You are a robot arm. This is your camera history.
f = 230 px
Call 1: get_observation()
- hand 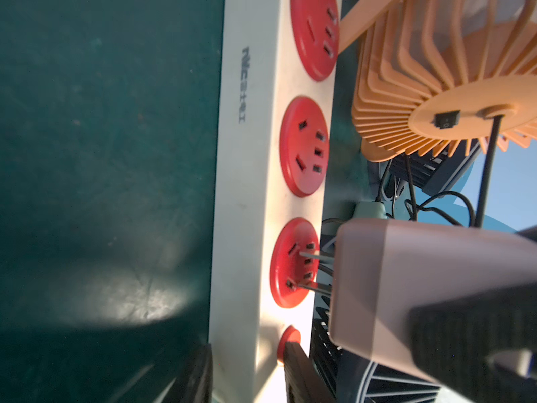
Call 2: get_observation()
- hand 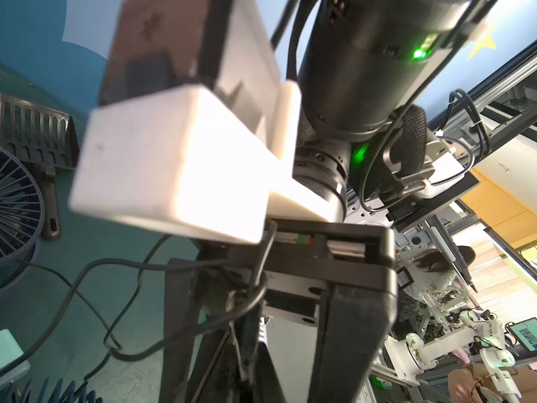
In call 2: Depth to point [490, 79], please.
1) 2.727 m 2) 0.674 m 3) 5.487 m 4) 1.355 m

2)

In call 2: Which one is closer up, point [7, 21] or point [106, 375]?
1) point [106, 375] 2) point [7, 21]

1)

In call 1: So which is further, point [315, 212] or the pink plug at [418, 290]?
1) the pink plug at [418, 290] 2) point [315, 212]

2)

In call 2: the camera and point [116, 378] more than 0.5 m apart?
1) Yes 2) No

2)

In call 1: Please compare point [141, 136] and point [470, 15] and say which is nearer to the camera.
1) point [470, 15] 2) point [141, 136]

2)

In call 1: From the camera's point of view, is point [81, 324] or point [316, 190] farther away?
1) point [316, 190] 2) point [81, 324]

1)

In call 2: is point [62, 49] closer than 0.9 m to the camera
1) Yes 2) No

1)

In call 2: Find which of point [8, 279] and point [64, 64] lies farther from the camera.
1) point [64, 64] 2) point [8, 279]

1)

